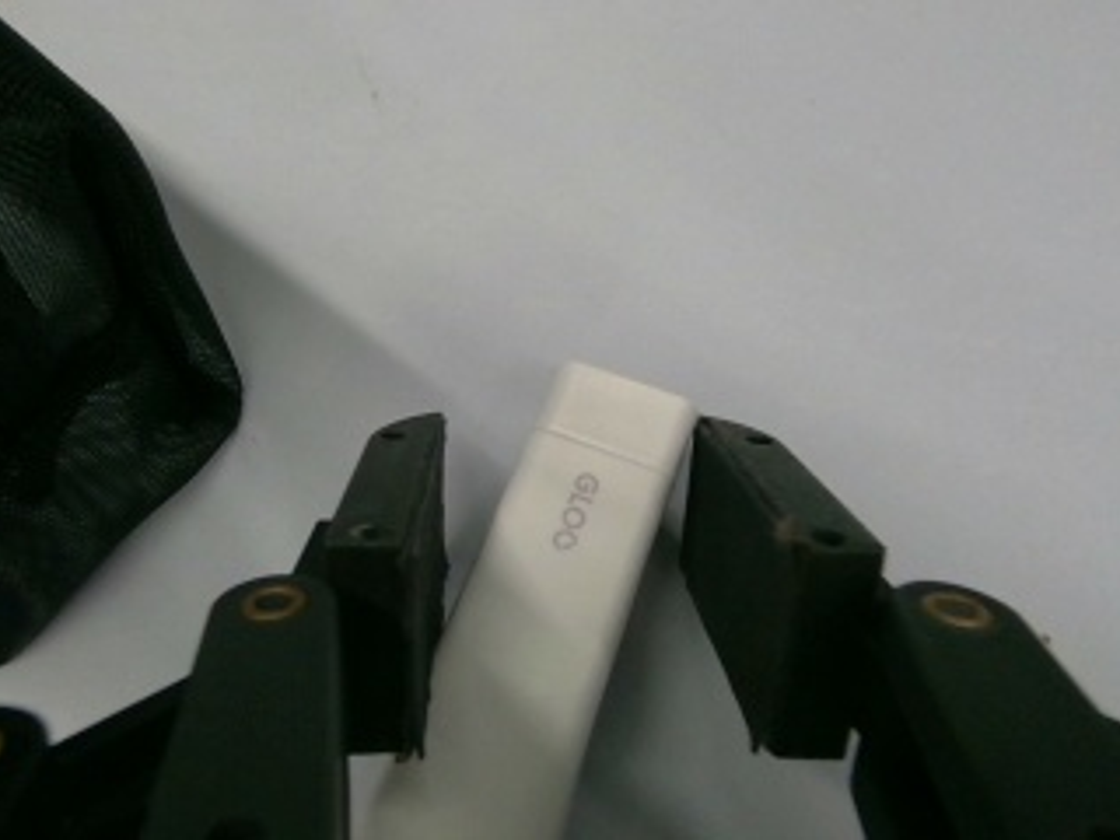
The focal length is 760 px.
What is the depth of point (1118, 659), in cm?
10.2
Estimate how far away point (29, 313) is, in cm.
7.7
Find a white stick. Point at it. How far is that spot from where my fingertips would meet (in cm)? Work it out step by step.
Where the fingertips would meet: at (551, 478), depth ≈ 11.2 cm
White stick: at (575, 544), depth ≈ 8.3 cm
Ahead = object depth − fingertip depth = 8.3 − 11.2 = -2.9 cm
Right of the fingertips ≈ 0.0 cm
Down from the fingertips ≈ 0.5 cm
Distance = √(ahead² + right² + down²) = √((-2.9)² + 0.0² + 0.5²) = 2.9 cm
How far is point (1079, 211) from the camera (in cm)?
13.4
